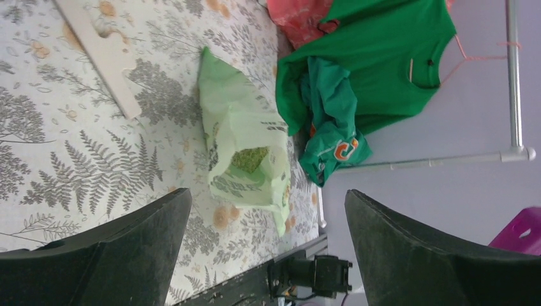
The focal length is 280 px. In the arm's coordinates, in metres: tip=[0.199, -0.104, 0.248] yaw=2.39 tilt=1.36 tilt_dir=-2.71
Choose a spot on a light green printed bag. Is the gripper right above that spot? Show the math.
Light green printed bag: at (243, 127)
Where the gripper would land: (54, 205)
Offset right in the picture: about 0.130 m
Offset up in the picture: about 0.101 m
Picture right, in the arm's axes = (cos(yaw), sin(yaw)) = (cos(2.39), sin(2.39)) = (-0.731, 0.683)
Picture up, in the arm's axes = (-sin(yaw), cos(yaw)) = (-0.683, -0.731)
Move = offset right * picture right + offset up * picture up = 0.130 * (-0.731, 0.683) + 0.101 * (-0.683, -0.731) = (-0.164, 0.015) m
New position = tip + move = (0.199, -0.104) + (-0.164, 0.015) = (0.035, -0.089) m
Length of the move = sqrt((-0.164)^2 + 0.015^2) = 0.165 m
Lined up (within 0.02 m)? 0.165 >= 0.02, so no
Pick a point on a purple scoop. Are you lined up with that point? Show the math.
Purple scoop: at (517, 238)
Where the gripper would land: (54, 205)
Offset right in the picture: about 0.160 m
Offset up in the picture: about -0.028 m
Picture right, in the arm's axes = (cos(yaw), sin(yaw)) = (cos(2.39), sin(2.39)) = (-0.731, 0.683)
Picture up, in the arm's axes = (-sin(yaw), cos(yaw)) = (-0.683, -0.731)
Move = offset right * picture right + offset up * picture up = 0.160 * (-0.731, 0.683) + (-0.028) * (-0.683, -0.731) = (-0.098, 0.130) m
New position = tip + move = (0.199, -0.104) + (-0.098, 0.130) = (0.101, 0.026) m
Length of the move = sqrt((-0.098)^2 + 0.130^2) = 0.163 m
Lined up (within 0.02 m)? 0.163 >= 0.02, so no
